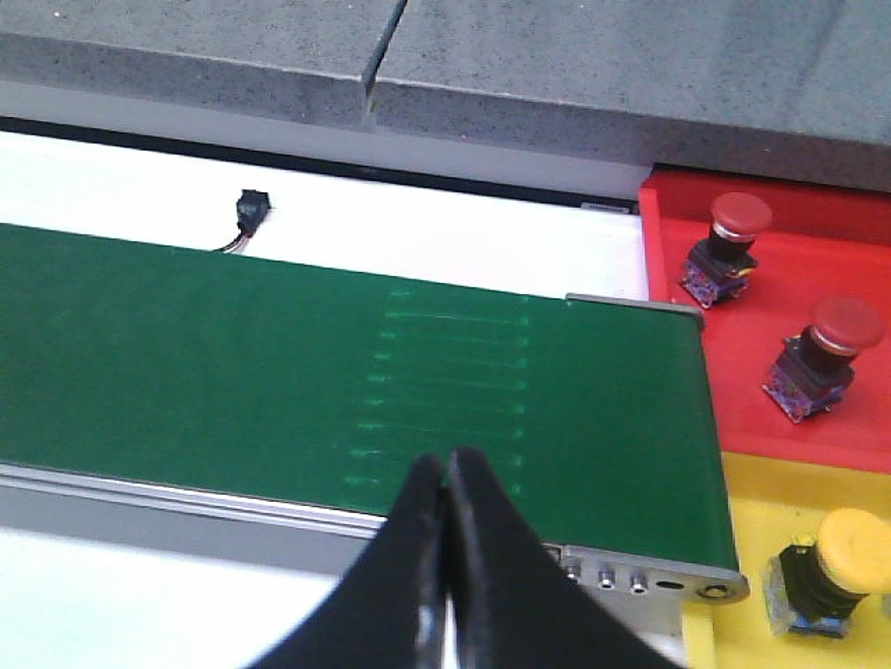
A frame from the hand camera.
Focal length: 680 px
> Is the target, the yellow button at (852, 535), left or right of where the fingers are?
right
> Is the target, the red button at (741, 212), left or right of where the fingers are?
right
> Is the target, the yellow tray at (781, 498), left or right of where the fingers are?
right
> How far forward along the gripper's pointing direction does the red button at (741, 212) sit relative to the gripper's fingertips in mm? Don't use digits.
three hundred forty-one millimetres
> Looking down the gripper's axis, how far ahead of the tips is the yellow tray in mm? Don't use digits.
two hundred thirty-one millimetres
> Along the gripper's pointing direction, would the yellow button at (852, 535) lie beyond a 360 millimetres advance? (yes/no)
no
